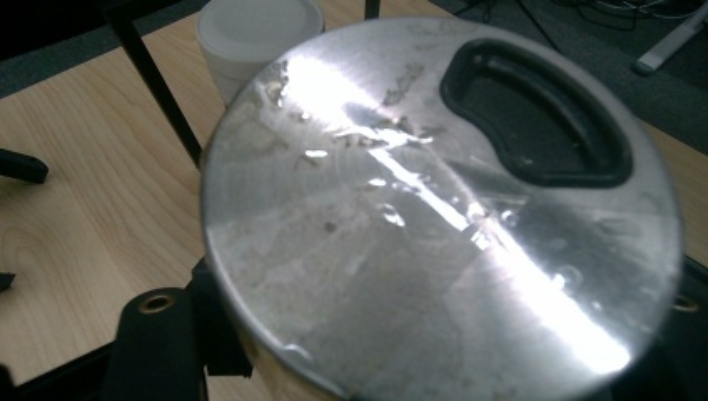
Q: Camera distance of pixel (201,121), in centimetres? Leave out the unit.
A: 36.6
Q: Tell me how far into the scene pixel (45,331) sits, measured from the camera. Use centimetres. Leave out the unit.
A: 25.8
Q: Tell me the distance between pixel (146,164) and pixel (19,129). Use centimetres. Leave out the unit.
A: 14.2
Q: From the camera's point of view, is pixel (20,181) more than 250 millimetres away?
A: Yes.
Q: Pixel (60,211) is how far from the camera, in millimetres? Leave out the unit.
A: 310
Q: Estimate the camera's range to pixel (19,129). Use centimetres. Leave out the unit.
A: 35.6
